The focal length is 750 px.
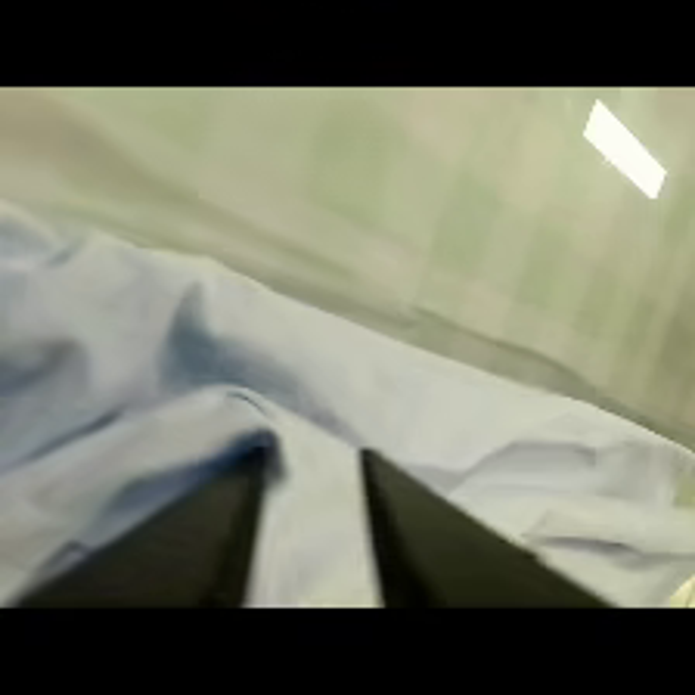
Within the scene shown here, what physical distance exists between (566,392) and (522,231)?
129mm

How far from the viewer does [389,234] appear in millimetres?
289

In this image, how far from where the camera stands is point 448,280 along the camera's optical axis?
0.326m

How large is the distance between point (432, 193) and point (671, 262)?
288 millimetres

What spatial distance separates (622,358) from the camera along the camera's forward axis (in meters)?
0.496

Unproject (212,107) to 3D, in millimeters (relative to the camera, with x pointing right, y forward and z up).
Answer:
(-32, 216, 73)

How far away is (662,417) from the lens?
0.591 m

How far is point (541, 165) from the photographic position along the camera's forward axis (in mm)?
355

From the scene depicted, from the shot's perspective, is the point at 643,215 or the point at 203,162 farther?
the point at 643,215

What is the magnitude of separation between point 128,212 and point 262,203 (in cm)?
4.9

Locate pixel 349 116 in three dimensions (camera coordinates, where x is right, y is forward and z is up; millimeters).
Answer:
(9, 256, 84)

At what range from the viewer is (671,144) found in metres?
0.457

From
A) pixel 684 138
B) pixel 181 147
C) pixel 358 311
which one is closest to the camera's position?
pixel 181 147

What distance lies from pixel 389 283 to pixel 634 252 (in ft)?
0.779

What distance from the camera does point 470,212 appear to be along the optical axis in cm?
32.3

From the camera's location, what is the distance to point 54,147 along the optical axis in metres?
0.186

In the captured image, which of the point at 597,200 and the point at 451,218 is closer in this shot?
the point at 451,218

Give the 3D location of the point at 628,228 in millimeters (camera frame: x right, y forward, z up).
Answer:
(182, 445, 79)

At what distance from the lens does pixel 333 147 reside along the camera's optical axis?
10.05 inches

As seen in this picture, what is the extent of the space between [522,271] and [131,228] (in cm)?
22.2

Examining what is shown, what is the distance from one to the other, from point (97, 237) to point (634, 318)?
1.293 ft

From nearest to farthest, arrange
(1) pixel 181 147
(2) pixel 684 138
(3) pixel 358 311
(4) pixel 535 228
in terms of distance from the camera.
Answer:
(1) pixel 181 147
(3) pixel 358 311
(4) pixel 535 228
(2) pixel 684 138

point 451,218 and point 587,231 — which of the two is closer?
point 451,218
